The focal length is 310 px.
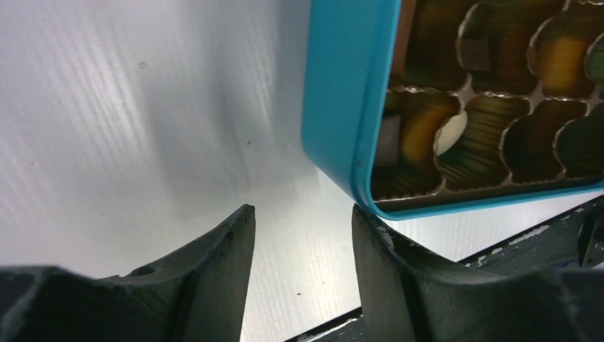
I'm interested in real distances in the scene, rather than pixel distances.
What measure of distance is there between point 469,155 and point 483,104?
2.7 centimetres

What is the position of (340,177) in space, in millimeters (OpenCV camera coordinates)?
(13, 2, 115)

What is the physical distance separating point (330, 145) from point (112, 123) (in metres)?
0.089

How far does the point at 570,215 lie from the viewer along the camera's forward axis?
0.284m

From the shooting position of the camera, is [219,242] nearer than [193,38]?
Yes

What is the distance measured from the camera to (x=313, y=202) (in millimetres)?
175

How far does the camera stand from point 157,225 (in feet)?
0.482

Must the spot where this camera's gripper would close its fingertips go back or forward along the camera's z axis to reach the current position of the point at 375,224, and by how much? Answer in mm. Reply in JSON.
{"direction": "back", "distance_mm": 36}

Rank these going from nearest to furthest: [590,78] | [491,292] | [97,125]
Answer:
[491,292] → [97,125] → [590,78]

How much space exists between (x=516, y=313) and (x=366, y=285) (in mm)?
77

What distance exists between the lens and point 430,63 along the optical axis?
0.427ft

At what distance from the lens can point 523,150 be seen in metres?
0.168

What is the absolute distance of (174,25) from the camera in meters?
0.120

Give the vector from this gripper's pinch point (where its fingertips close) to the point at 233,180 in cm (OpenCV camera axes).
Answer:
(-3.4, -1.4, 0.3)

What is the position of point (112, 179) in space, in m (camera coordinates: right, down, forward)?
(-0.084, 0.003, 0.132)

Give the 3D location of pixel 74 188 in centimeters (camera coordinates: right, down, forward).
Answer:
(-9.8, 0.7, 12.8)

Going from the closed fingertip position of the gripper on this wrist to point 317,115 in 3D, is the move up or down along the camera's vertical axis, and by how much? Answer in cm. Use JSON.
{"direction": "up", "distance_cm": 4.3}

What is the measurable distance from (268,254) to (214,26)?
0.120 metres

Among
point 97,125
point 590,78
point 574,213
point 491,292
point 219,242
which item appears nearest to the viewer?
point 491,292

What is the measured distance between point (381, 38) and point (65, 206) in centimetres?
14.1

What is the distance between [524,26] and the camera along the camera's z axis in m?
0.136

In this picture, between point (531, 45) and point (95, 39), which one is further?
point (531, 45)

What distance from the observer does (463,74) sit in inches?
4.81

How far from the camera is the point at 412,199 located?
0.399 ft

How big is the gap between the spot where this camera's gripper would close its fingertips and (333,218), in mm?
40

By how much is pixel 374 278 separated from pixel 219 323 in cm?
4.9

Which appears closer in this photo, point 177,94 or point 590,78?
point 177,94
